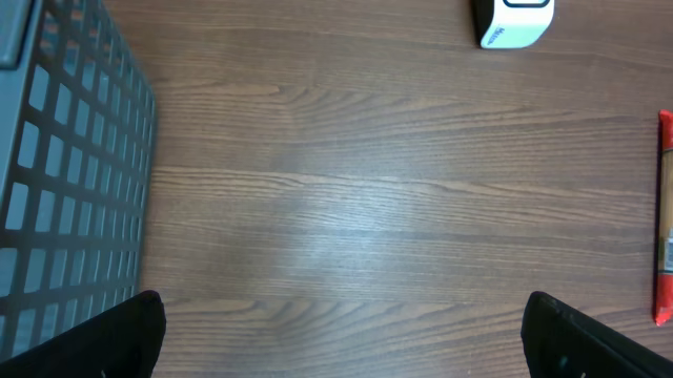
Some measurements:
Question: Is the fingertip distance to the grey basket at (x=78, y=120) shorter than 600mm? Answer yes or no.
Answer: yes

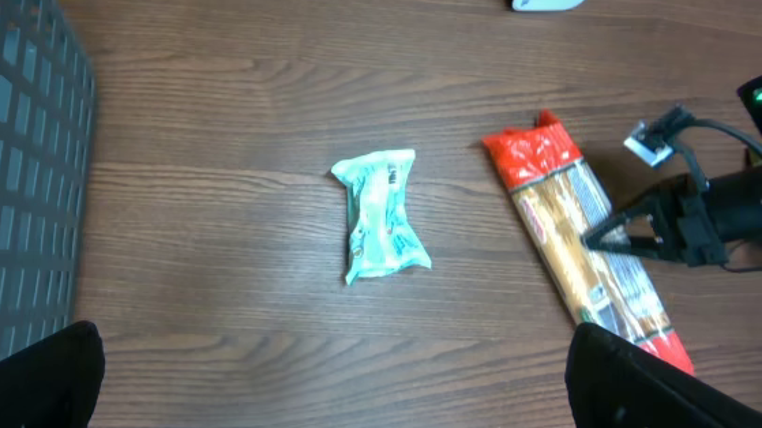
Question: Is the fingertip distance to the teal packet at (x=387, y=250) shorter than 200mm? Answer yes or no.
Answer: no

